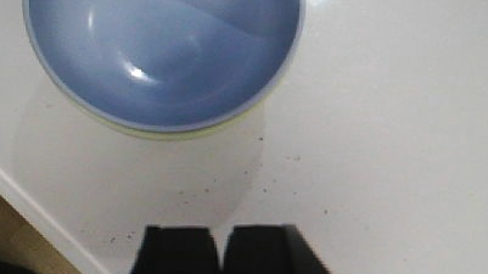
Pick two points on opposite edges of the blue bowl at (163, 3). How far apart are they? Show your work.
Physical size ~ 13.4 cm
Opposite edges: (23, 0), (301, 0)
Size in pixels = 301 - 23 = 278 px
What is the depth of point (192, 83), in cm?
33.1
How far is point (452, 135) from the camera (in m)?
0.34
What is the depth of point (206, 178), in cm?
33.2
